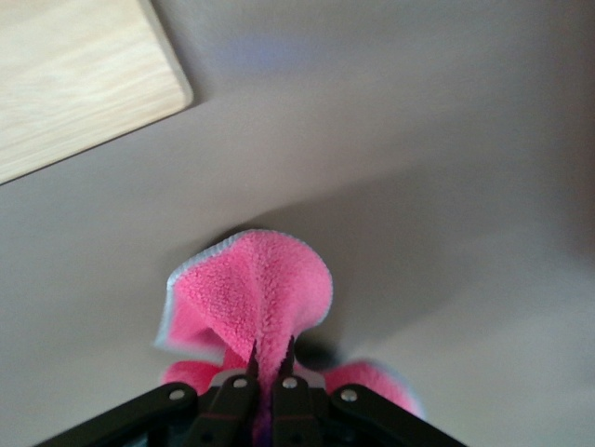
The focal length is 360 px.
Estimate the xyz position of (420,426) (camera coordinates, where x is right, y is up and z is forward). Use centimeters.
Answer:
(3.2, -5.4, 9.5)

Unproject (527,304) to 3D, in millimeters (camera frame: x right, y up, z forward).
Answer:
(164, -58, 257)

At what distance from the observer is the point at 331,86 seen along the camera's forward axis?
178mm

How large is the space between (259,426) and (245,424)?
0.084ft

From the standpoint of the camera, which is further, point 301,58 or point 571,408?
point 571,408

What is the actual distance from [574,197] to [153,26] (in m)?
0.248

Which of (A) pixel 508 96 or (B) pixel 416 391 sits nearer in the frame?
(A) pixel 508 96

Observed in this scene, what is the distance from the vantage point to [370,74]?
177mm

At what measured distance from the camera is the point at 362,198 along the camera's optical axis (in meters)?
0.208

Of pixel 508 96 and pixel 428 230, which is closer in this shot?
pixel 508 96

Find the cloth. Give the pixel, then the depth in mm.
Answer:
(255, 290), 158 mm

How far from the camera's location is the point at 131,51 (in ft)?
0.499

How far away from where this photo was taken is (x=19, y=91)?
15.5 cm

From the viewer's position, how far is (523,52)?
17.7 cm

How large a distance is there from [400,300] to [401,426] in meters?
0.157

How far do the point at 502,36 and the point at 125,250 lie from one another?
232 millimetres

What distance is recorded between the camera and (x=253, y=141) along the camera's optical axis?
18.8cm

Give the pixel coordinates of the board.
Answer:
(74, 75)

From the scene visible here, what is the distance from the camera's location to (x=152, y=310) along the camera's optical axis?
0.775 feet
